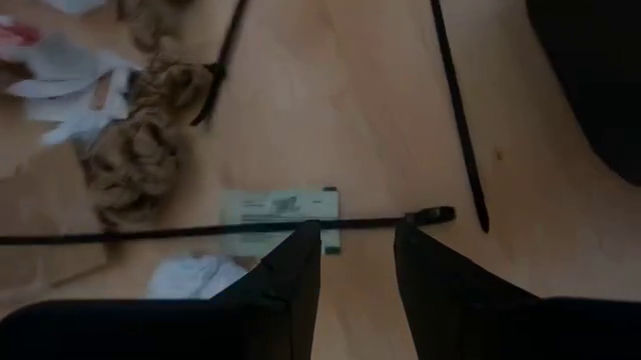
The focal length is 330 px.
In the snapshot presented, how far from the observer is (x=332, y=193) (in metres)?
0.169

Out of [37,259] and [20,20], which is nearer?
[37,259]

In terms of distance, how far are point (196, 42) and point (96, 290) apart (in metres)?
0.151

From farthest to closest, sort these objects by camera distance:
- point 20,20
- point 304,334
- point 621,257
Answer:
point 20,20 > point 621,257 > point 304,334

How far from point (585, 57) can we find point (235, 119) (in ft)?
0.580

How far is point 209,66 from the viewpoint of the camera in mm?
187

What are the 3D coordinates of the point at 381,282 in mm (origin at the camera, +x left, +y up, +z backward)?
(-28, -50, -159)

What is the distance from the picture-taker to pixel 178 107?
182mm

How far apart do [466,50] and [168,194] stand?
0.592ft

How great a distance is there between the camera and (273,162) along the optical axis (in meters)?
0.175

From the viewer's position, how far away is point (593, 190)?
0.512 ft

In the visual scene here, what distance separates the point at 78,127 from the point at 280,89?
11.7cm

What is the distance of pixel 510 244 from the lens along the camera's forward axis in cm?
15.6

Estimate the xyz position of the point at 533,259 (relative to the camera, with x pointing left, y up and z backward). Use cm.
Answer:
(-10.0, -3.7, -15.4)

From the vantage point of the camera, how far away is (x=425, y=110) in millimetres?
171

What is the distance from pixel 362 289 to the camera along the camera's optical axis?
16.0 cm

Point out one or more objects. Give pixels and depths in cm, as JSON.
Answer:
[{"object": "thin stick", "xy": [201, 232], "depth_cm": 17.3}]
